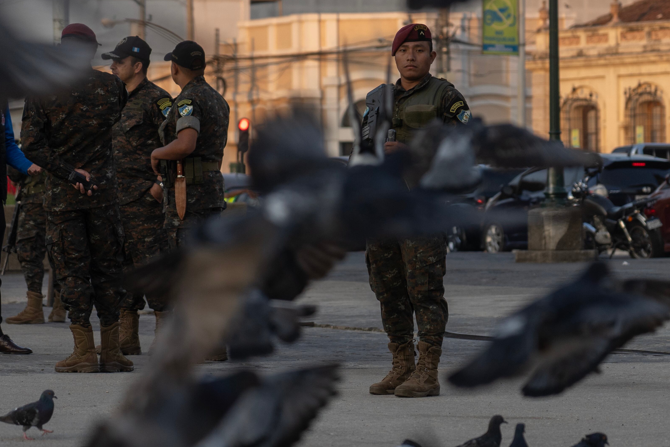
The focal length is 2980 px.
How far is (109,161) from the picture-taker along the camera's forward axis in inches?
716

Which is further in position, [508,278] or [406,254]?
[508,278]

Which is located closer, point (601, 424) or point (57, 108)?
point (601, 424)

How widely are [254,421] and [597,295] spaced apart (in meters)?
0.88

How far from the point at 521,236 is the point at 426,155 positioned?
47301 mm

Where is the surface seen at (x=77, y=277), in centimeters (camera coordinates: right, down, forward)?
(-155, 32, 1791)

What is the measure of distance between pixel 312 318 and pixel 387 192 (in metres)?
20.1

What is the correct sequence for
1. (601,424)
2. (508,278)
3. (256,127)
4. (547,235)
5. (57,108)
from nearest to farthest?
(256,127) < (601,424) < (57,108) < (508,278) < (547,235)

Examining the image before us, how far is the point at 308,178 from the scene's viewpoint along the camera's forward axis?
6027 mm

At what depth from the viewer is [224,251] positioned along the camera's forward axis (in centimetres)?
516

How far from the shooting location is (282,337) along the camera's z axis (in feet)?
22.0

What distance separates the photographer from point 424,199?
6096mm

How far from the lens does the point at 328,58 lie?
6777 millimetres

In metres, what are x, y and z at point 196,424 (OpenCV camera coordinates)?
(-0.24, 0.35, 5.12)

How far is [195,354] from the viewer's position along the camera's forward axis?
4950mm

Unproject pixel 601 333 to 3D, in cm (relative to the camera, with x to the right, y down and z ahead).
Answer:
(57, 23, 640)

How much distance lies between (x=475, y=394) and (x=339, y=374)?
8627 millimetres

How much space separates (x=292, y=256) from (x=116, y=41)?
1.59 metres

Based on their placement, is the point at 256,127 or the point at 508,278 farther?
the point at 508,278

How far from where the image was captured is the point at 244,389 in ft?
18.6

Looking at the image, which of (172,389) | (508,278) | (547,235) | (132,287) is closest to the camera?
(172,389)

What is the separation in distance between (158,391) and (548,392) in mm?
1676

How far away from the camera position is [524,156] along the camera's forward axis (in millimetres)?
7283
